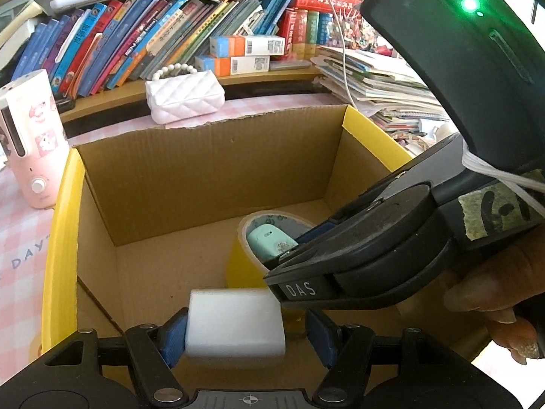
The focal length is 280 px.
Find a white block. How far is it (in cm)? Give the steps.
Pixel: (236, 326)
Edge pixels: (234, 288), (235, 361)
Apparent span = √((235 − 234)² + (361 − 288)²) = 73 px
Real span ≈ 3.6 cm
Distance = focal length × real span / apparent span = 280 × 3.6 / 73 = 13.8 cm
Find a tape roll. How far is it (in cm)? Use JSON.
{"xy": [251, 264], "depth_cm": 18.0}
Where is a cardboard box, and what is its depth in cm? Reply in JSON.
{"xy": [209, 173], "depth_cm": 23.2}
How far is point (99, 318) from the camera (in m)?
0.155
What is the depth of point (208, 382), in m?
0.188
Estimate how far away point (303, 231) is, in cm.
23.0
